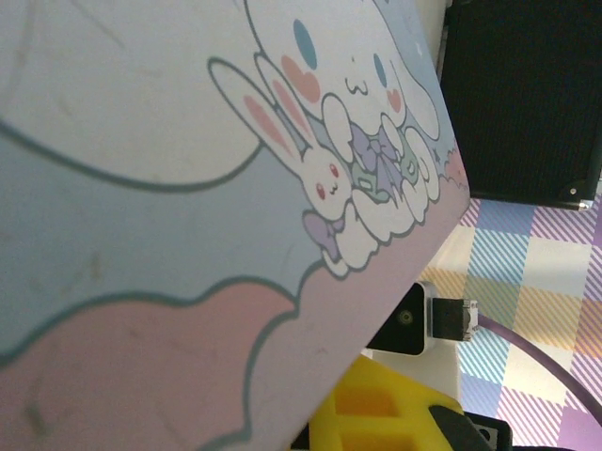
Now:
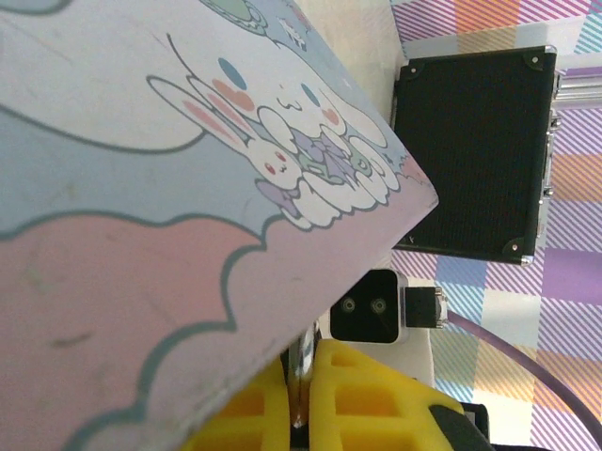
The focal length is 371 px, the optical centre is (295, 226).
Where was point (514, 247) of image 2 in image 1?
[573, 191]
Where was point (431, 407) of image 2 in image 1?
on the gripper
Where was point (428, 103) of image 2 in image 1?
[484, 31]
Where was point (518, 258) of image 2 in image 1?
[576, 203]
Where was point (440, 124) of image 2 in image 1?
[497, 55]
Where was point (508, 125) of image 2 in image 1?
[579, 52]
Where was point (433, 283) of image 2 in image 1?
[474, 230]
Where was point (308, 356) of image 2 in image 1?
moved
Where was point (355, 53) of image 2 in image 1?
out of view
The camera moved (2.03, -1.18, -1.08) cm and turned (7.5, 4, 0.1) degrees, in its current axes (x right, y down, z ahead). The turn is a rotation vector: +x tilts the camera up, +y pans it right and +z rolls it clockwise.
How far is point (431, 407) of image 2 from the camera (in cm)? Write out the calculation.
Same point in image 1: it moves with the camera, so can't triangulate
Estimated depth ~ 6.2 cm
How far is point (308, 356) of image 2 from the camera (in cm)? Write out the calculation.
Same point in image 1: it moved, so can't triangulate
Estimated depth ~ 7.3 cm
